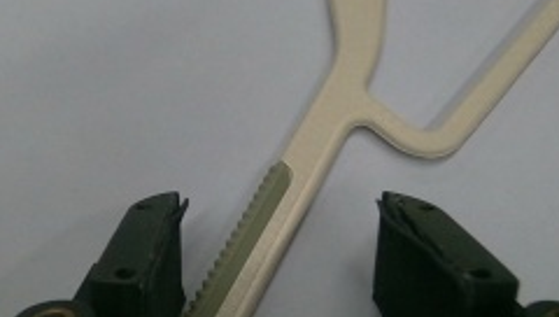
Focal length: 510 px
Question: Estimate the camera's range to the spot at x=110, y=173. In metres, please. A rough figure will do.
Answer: 0.11 metres

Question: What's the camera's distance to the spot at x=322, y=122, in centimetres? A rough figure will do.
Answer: 13 centimetres

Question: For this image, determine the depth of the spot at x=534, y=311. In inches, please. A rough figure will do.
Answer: 3 inches

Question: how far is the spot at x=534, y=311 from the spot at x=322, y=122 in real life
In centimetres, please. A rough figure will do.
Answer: 7 centimetres

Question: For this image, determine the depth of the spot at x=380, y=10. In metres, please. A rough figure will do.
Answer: 0.15 metres

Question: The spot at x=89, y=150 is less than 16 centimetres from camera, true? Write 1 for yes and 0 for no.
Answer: 1

